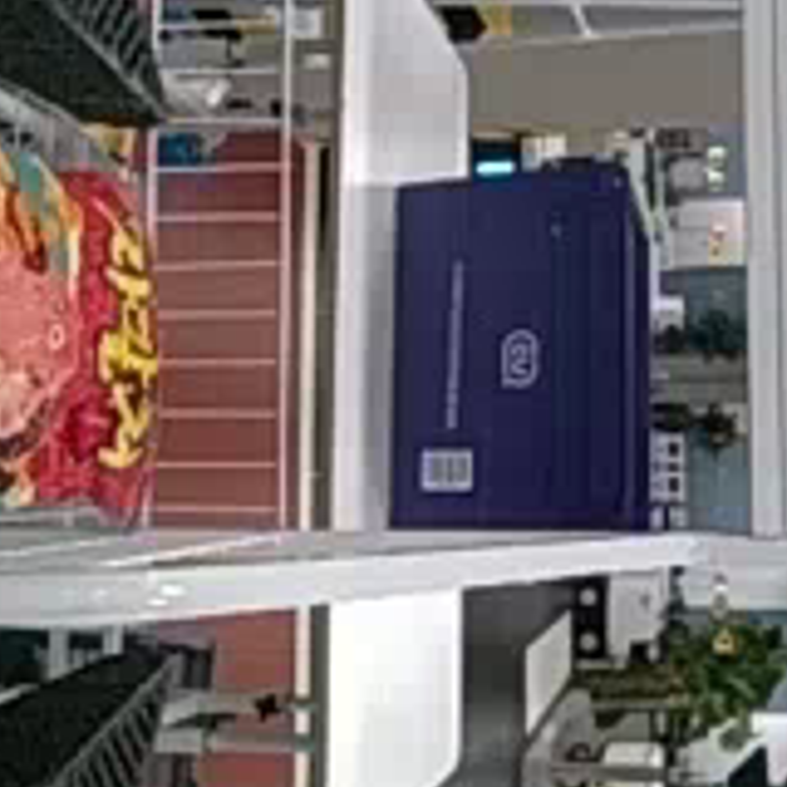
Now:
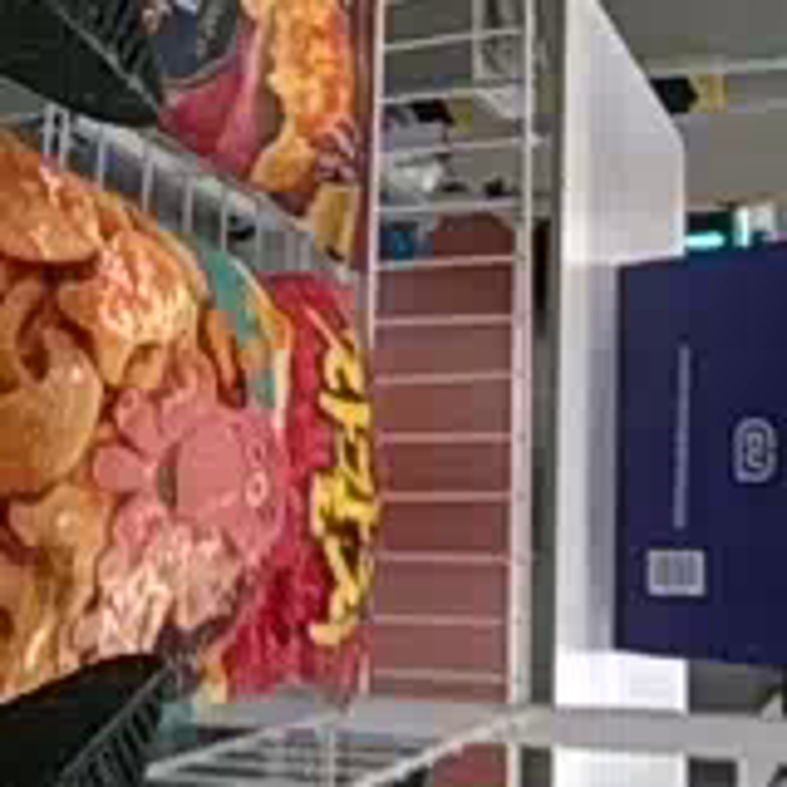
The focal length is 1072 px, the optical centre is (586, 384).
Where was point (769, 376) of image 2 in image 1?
[534, 292]
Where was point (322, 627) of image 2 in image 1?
[110, 453]
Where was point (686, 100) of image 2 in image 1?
[475, 29]
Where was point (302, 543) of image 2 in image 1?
[93, 385]
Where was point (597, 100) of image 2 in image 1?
[378, 27]
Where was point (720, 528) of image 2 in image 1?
[487, 429]
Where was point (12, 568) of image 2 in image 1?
out of view
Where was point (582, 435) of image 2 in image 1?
[360, 343]
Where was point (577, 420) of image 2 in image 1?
[355, 329]
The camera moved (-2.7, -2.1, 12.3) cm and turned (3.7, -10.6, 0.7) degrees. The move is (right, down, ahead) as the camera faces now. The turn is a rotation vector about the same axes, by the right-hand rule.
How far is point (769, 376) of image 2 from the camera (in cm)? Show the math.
Match in image 1: (534, 292)
Lens distortion: small
Without the rotation = (534, 292) rotated by (-3.7, 10.6, -0.7) degrees = (732, 361)
Parallax in x = 732 - 769 = -37 px
Pixels from centre = 732 - 586 = 146 px
Depth = (focal length * move right - pixels from centre * move ahead) / parallax = (1072 * (-2.7) - 146 * 12.3) / (-37) = (-2894.4 - 1795.8) / (-37) = -4690.2 / (-37) = 126.8 cm
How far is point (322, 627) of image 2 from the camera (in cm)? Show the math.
Match in image 1: (110, 453)
Lens distortion: small
Without the rotation = (110, 453) rotated by (-3.7, 10.6, -0.7) degrees = (331, 521)
Parallax in y = 521 - 627 = -106 px
Pixels from centre = 521 - 384 = 137 px
Depth = (focal length * move down - pixels from centre * move ahead) / parallax = (1072 * (-2.1) - 137 * 12.3) / (-106) = (-2251.2 - 1685.1) / (-106) = -3936.3 / (-106) = 37.1 cm
